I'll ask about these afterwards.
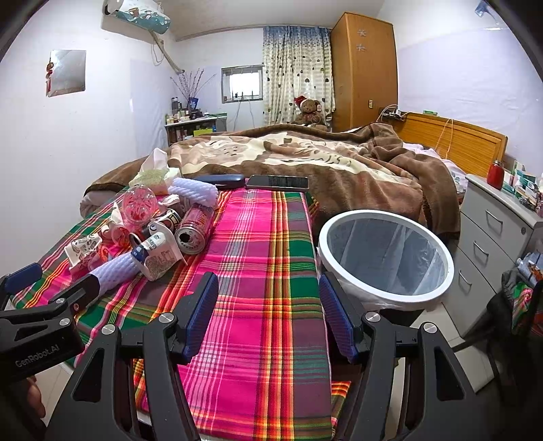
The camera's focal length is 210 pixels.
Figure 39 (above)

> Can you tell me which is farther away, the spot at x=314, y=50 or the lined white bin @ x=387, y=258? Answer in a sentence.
Of the spot at x=314, y=50 and the lined white bin @ x=387, y=258, the more distant from the viewpoint is the spot at x=314, y=50.
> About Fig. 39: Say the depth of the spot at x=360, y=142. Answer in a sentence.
Measured from the camera, the spot at x=360, y=142 is 1.412 m away.
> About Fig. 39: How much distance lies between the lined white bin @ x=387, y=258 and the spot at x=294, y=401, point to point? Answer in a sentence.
The distance from the lined white bin @ x=387, y=258 to the spot at x=294, y=401 is 0.351 m.
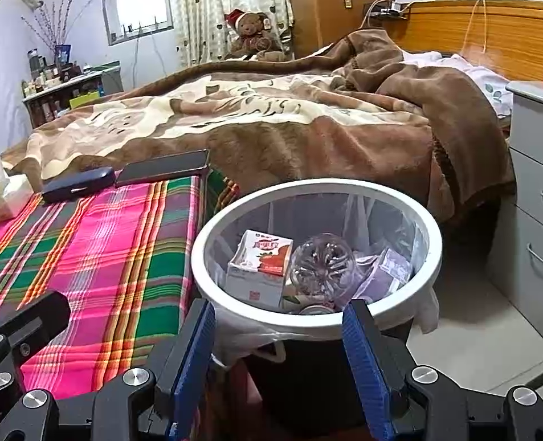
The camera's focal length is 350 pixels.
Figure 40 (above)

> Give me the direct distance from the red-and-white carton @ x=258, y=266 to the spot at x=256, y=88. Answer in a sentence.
The segment joining the red-and-white carton @ x=258, y=266 and the spot at x=256, y=88 has a length of 1.134 m.
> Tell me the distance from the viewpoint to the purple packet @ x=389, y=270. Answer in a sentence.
The purple packet @ x=389, y=270 appears at a camera distance of 0.301 m.
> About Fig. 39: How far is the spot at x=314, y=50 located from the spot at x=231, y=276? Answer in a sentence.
distance from the spot at x=314, y=50 to the spot at x=231, y=276 is roughly 2.858 m
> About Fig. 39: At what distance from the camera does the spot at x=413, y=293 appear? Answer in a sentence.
The z-distance from the camera to the spot at x=413, y=293 is 0.309 m.
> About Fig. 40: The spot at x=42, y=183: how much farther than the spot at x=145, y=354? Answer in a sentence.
The difference in camera distance, the spot at x=42, y=183 minus the spot at x=145, y=354, is 0.478 m.
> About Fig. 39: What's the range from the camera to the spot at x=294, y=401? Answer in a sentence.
Relative to the camera, the spot at x=294, y=401 sits at a depth of 0.122 m.
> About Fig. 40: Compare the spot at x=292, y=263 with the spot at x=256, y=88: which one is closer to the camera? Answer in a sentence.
Of the spot at x=292, y=263 and the spot at x=256, y=88, the one in front from the camera's view is the spot at x=292, y=263.
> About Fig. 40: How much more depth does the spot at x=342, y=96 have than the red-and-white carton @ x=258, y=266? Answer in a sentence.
The extra depth of the spot at x=342, y=96 over the red-and-white carton @ x=258, y=266 is 0.687 m.
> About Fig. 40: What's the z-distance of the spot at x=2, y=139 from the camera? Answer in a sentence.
The camera is separated from the spot at x=2, y=139 by 1.779 m.
